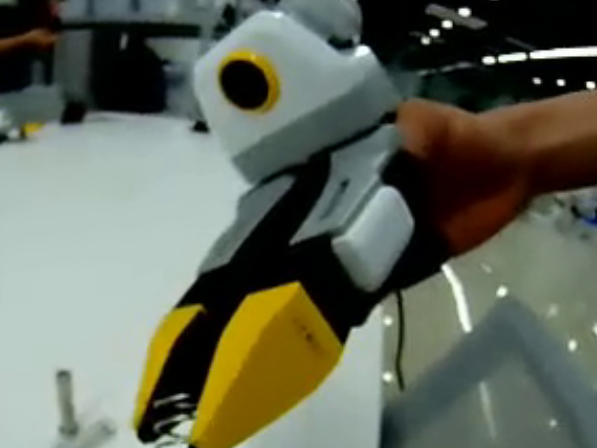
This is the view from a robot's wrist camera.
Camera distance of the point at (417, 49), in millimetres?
Approximately 6129 mm.
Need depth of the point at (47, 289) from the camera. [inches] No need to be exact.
17 in from the camera.
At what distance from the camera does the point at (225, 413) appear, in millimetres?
Somewhere near 101 mm.
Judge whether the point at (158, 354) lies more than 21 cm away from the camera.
No
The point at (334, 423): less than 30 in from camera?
Yes
